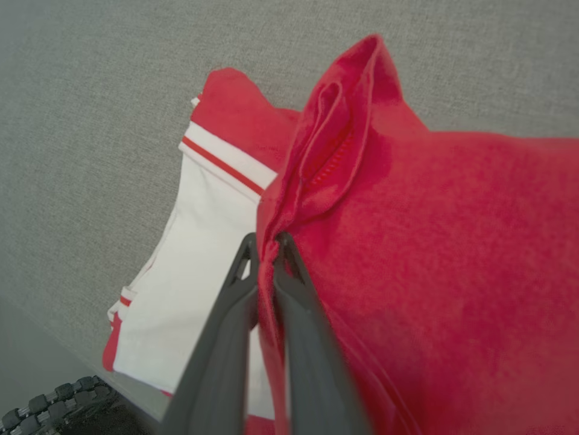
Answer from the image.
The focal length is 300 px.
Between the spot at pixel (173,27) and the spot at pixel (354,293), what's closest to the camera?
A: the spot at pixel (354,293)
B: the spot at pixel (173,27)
A
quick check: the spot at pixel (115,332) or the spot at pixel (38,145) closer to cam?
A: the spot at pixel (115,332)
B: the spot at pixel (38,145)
A
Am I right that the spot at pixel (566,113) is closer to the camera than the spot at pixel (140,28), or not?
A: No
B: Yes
B
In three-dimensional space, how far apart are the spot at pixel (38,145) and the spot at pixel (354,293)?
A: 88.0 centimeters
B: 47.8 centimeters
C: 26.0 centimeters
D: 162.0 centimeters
C
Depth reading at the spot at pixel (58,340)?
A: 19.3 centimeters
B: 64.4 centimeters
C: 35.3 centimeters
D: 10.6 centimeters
A
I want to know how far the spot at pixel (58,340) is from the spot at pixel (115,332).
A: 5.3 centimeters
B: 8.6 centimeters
B
